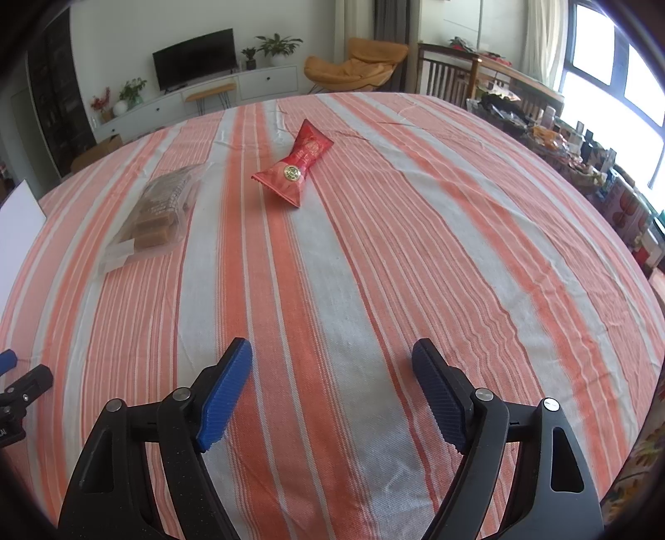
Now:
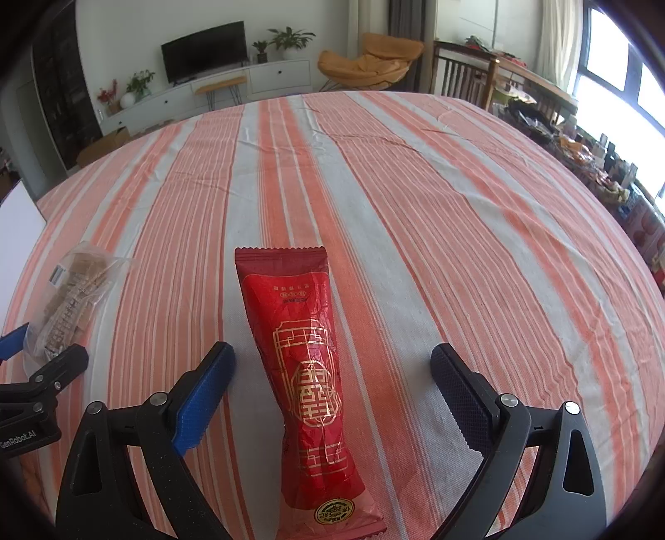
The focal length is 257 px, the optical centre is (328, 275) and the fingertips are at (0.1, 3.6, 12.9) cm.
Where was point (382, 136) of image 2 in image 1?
[338, 129]
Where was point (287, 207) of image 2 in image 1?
[244, 194]
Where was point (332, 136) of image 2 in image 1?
[293, 132]
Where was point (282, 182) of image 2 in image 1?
[243, 172]
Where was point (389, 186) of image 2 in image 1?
[333, 170]
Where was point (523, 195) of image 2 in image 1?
[469, 170]
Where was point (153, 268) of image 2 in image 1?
[144, 257]
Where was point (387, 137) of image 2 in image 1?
[341, 130]
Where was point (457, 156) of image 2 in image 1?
[407, 142]
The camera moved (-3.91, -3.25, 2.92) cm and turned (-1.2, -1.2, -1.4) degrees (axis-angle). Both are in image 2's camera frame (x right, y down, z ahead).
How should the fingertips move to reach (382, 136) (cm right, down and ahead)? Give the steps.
Same point in image 1: (338, 129)
Lens distortion: too large to triangulate
Depth by eye ≈ 26.2 cm
Right of the camera ≈ 6.3 cm
Down from the camera ≈ -16.2 cm
From the fingertips = (right, down, depth) − fingertips = (6.3, -16.2, 26.2) − (0.1, 3.6, 12.9) = (6.2, -19.8, 13.3) cm
Between the fingers? no
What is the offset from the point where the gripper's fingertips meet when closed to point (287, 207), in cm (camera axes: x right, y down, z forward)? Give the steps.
Same point in image 1: (244, 194)
Lens distortion: too large to triangulate
Depth by eye ≈ 18.2 cm
Right of the camera ≈ -3.0 cm
Down from the camera ≈ -5.0 cm
From the fingertips = (right, down, depth) − fingertips = (-3.0, -5.0, 18.2) − (0.1, 3.6, 12.9) = (-3.1, -8.6, 5.3) cm
Between the fingers? no
